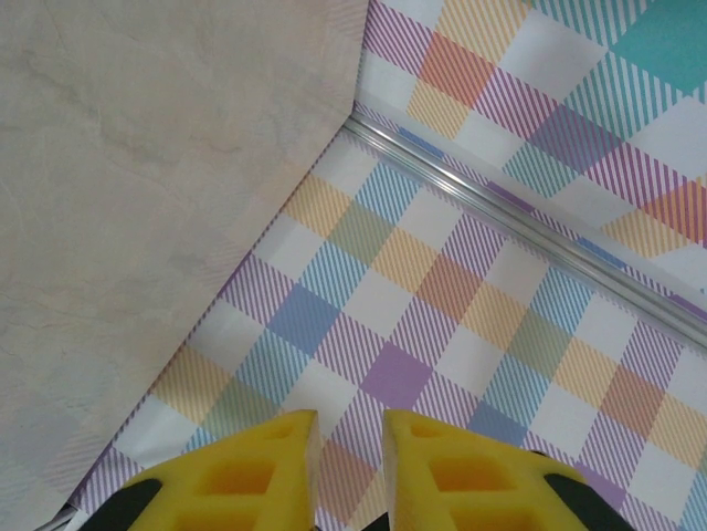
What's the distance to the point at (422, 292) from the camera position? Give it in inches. Estimated at 28.8 inches.
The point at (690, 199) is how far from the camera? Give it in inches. I'd estimate 20.8 inches.
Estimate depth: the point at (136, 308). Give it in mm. About 412 millimetres from the camera.
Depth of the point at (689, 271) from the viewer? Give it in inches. Maybe 25.1 inches.
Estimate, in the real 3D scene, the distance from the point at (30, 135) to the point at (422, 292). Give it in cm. About 60.4 centimetres, straight-line.
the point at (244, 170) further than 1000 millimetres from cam No
